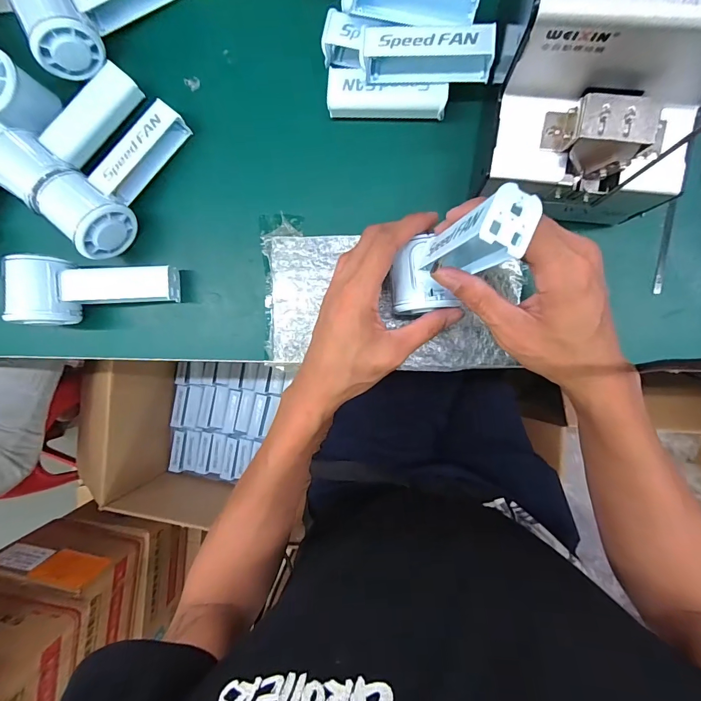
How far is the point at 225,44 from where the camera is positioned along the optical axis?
1.196 feet

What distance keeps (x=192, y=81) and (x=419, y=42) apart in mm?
220

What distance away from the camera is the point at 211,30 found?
365mm

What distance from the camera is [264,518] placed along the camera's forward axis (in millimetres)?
326

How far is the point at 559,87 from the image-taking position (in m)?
0.247

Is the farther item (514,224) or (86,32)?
(86,32)

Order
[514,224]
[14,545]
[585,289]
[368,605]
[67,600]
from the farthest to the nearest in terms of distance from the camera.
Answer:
[14,545] → [67,600] → [368,605] → [585,289] → [514,224]

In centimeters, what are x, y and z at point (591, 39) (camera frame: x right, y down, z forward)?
(12.8, -16.5, 20.3)

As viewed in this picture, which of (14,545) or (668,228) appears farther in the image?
(14,545)

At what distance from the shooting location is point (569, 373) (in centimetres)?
25.0

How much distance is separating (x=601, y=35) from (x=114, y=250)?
1.320ft

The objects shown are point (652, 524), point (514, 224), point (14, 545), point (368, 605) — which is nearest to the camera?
point (514, 224)

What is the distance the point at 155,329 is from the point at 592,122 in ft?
1.337

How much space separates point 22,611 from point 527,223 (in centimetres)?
88.2

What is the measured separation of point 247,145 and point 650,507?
45.7cm

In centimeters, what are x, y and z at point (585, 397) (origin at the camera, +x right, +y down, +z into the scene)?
(15.8, 3.2, 25.7)

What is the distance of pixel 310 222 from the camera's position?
36.1 cm

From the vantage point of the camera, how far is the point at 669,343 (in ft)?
1.067

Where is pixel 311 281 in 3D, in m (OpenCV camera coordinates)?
(-0.036, -0.064, 0.355)

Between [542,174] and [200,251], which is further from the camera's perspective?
[200,251]

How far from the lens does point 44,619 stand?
0.598 m

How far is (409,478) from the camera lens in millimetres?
480

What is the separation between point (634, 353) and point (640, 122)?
0.625 ft
